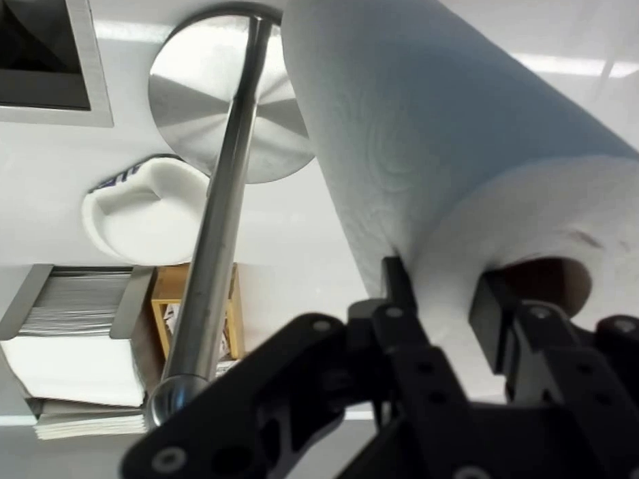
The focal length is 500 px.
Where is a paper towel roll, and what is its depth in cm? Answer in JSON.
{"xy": [486, 180], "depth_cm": 13.0}
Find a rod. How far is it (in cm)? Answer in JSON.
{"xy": [192, 361], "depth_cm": 23.9}
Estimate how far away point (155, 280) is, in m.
0.595
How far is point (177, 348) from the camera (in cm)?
24.6
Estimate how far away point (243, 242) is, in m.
0.592
